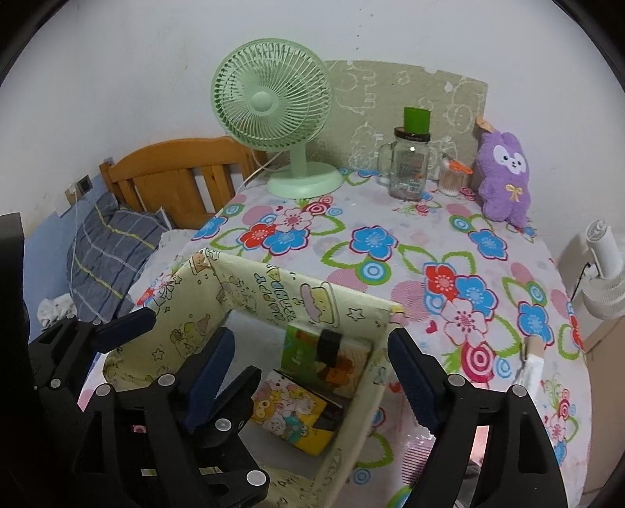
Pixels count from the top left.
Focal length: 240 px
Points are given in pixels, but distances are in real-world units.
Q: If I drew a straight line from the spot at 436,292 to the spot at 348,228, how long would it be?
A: A string stretched from the spot at 436,292 to the spot at 348,228 would measure 17.8 cm.
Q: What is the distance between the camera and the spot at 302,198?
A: Seen from the camera, the spot at 302,198 lies at a depth of 47.2 cm.
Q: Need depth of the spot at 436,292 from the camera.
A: Measured from the camera, the spot at 436,292 is 28.0 cm away.
